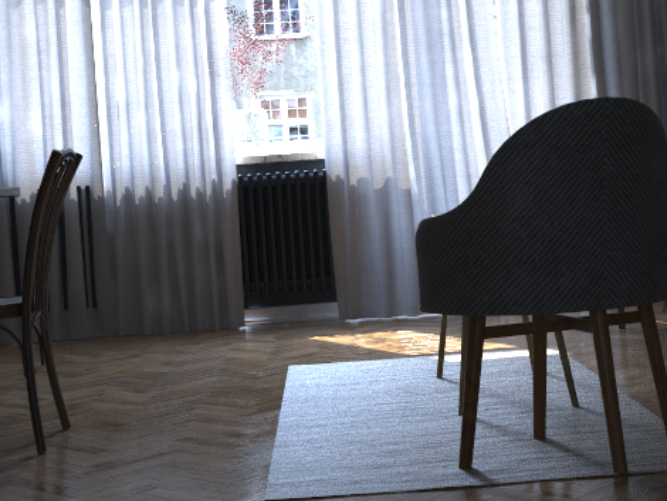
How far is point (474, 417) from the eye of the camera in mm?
2868

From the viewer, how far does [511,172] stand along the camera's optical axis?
2.69 meters

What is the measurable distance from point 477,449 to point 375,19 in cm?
342

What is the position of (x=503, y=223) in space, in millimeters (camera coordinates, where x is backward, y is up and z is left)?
(-2711, 59, -366)

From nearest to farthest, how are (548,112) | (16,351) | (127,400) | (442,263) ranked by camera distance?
(548,112), (442,263), (127,400), (16,351)

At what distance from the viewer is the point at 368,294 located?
6158mm

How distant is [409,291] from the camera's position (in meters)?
6.09

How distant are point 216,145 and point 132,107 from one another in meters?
0.44

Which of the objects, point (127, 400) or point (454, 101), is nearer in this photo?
point (127, 400)

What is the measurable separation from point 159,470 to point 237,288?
3.06 meters

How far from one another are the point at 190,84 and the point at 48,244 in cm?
258

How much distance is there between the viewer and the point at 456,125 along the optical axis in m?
6.09

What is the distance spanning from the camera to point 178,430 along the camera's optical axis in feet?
11.8

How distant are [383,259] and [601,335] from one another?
3361 mm

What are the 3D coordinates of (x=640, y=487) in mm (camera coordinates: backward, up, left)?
(-2608, -486, -632)

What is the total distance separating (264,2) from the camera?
646 centimetres

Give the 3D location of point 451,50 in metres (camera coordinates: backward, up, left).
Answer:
(-6.06, 0.97, -0.58)

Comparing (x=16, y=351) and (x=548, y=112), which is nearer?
(x=548, y=112)

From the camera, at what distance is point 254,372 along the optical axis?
15.2 ft

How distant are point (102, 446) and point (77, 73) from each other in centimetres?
307

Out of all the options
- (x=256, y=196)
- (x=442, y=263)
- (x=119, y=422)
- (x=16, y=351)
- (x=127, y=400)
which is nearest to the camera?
(x=442, y=263)

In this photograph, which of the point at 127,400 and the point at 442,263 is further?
the point at 127,400

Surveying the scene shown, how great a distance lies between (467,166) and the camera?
238 inches
